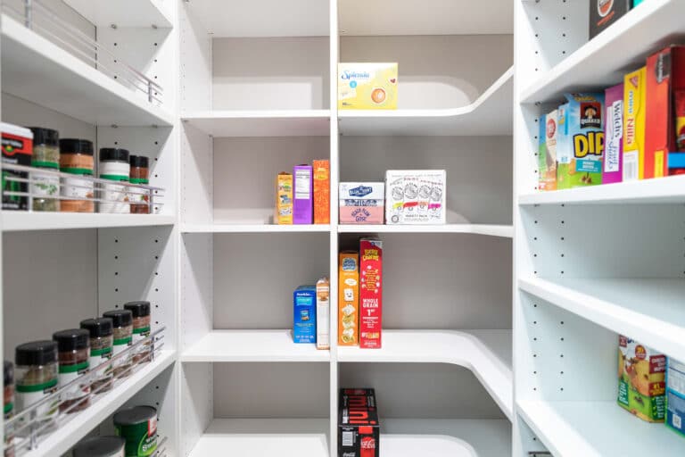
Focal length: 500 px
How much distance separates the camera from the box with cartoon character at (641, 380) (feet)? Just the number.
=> 3.6
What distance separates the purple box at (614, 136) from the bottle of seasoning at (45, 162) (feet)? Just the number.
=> 3.5
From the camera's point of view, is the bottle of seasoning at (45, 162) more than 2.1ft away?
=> yes
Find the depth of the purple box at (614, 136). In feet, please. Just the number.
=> 3.1
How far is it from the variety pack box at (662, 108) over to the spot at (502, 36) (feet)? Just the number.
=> 3.7
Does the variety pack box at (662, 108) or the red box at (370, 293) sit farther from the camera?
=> red box
